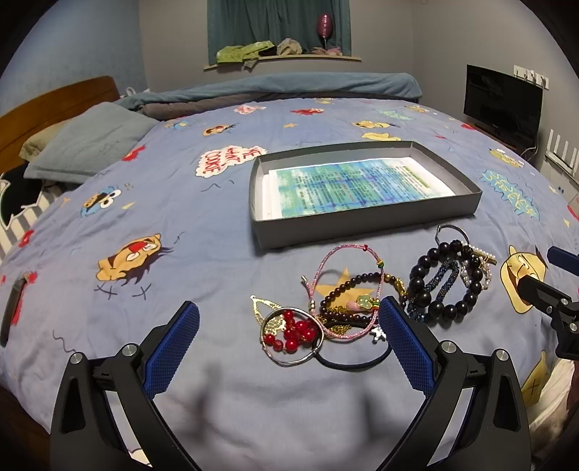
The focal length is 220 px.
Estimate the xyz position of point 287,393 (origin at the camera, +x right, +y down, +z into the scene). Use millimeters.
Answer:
(-1, 107, 129)

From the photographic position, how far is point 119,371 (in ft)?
0.160

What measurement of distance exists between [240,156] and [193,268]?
0.988 ft

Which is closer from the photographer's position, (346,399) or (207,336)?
(346,399)

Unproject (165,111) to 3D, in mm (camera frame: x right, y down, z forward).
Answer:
(-675, -698, 932)

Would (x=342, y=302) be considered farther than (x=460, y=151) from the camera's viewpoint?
No

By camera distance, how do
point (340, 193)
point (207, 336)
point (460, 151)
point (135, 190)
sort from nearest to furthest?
1. point (207, 336)
2. point (340, 193)
3. point (135, 190)
4. point (460, 151)

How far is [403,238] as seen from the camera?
0.215 meters

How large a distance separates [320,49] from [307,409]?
2.926m

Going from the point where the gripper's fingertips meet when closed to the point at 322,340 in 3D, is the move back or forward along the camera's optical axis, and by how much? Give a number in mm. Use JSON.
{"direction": "forward", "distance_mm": 21}

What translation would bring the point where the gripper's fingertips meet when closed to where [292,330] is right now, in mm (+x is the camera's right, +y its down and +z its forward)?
(3, 33, 27)

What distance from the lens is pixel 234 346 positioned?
15.4cm

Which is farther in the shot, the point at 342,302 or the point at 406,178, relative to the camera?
the point at 406,178

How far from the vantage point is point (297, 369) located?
141 millimetres

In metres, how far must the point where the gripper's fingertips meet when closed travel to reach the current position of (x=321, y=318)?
0.053

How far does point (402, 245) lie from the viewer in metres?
0.208

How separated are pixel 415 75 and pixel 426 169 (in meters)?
2.497

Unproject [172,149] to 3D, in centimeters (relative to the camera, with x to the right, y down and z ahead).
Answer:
(-33.4, -25.7, 53.9)

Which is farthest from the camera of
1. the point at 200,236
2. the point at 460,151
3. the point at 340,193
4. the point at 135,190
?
the point at 460,151

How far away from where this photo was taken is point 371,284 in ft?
0.606

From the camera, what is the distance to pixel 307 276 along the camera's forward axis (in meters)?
0.196

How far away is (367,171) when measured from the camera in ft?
1.094

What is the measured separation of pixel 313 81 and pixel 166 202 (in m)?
1.100

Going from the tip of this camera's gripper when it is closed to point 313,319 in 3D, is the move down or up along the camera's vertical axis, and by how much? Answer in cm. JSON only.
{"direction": "down", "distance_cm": 2.6}

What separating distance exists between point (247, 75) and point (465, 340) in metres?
2.455

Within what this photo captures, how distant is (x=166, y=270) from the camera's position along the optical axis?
8.21 inches

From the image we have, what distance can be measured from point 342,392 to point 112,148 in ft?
2.987
